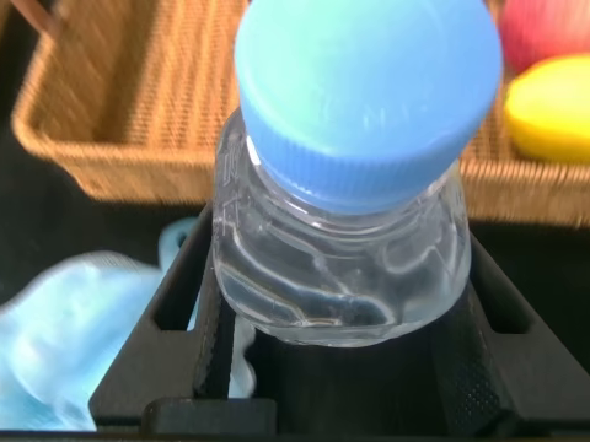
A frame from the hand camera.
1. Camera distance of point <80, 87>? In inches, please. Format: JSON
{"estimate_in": 11.2}
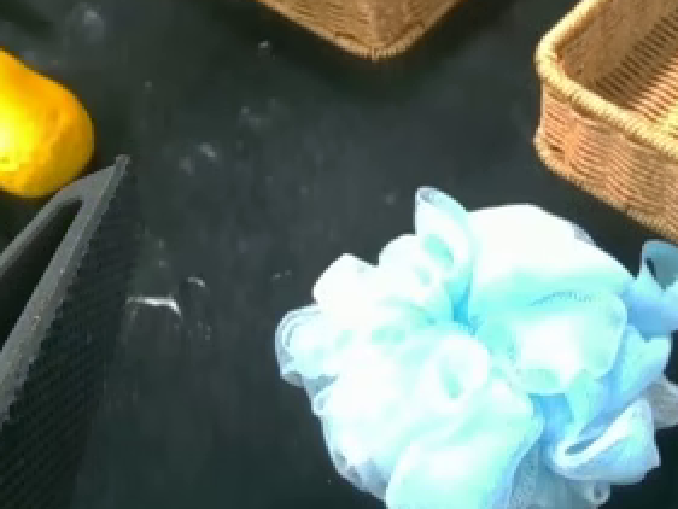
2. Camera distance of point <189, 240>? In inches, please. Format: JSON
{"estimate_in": 17.6}
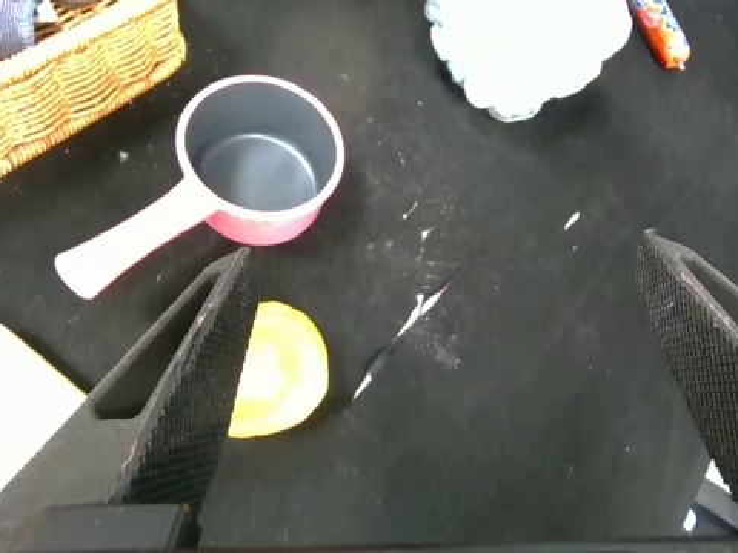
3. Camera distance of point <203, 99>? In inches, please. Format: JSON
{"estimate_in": 10.8}
